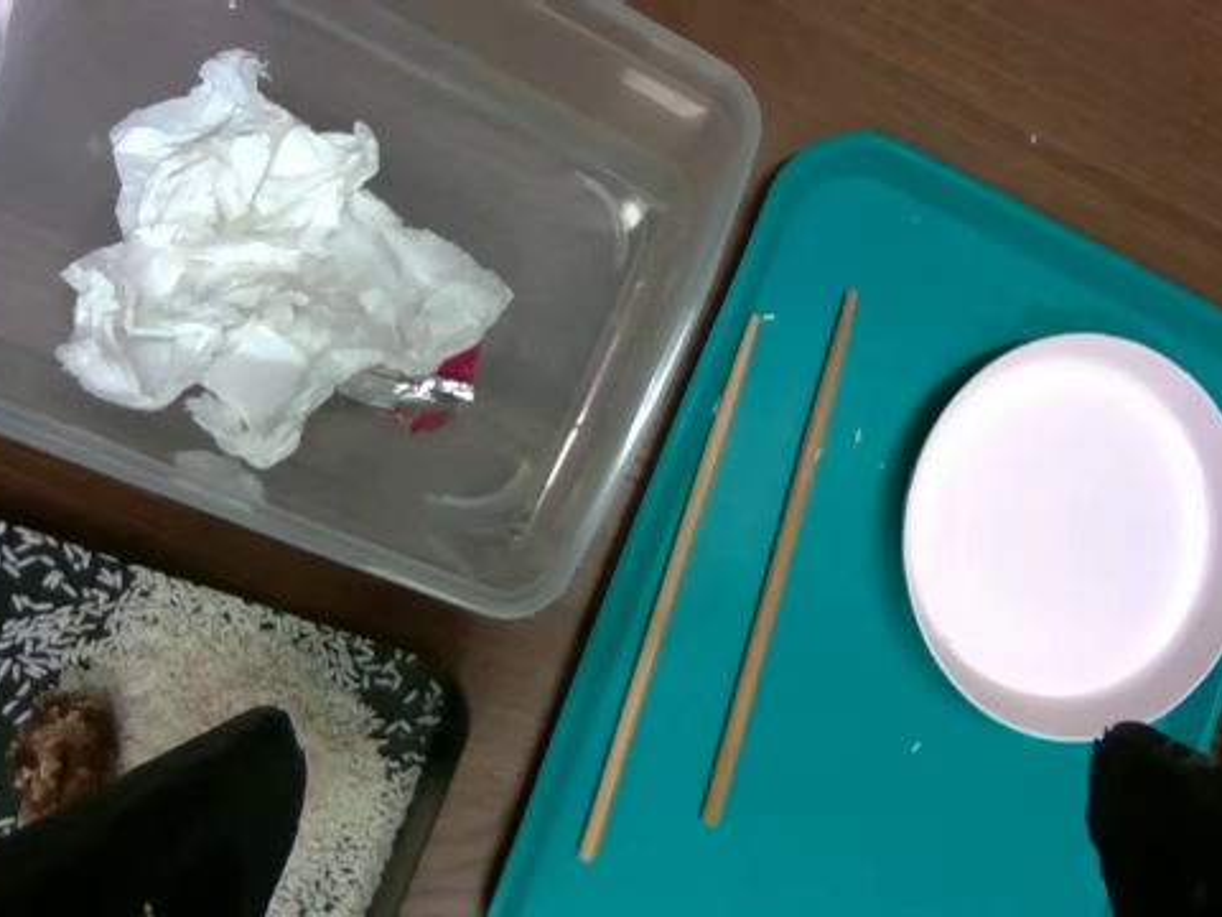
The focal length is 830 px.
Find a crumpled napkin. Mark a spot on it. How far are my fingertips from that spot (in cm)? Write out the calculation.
Where the fingertips would meet: at (692, 754), depth ≈ 9.5 cm
Crumpled napkin: at (263, 255), depth ≈ 27.2 cm
Forward = object depth − fingertip depth = 27.2 − 9.5 = 17.7 cm
Right of the fingertips ≈ -14.4 cm
Down from the fingertips ≈ -10.2 cm
Distance = √(forward² + right² + down²) = √(17.7² + (-14.4)² + (-10.2)²) = 25.0 cm
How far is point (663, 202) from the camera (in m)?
0.35
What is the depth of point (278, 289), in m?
0.27
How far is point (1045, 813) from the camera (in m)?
0.40
